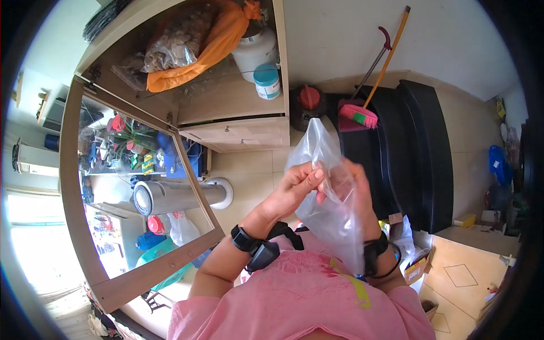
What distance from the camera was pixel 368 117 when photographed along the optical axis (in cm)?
128.0

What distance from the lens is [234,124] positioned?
0.852 m

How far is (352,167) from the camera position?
267 mm

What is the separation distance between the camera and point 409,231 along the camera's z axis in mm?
971

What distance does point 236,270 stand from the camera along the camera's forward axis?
1.014ft

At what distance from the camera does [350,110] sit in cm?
128.2

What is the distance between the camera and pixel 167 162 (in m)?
1.181

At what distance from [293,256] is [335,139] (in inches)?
53.74

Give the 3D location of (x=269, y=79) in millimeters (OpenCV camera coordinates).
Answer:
(3, -331, 628)

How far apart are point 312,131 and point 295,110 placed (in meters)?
1.057

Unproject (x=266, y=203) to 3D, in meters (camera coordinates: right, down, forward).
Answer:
(-0.003, 0.068, 0.300)

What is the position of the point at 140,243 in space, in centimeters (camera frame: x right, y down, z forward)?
(-124.1, 76.8, 121.0)

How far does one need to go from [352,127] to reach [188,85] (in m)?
1.346

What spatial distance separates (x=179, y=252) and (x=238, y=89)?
771 mm

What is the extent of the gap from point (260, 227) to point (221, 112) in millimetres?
698

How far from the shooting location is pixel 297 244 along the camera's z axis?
0.431 metres

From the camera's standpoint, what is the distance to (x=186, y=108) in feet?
2.848
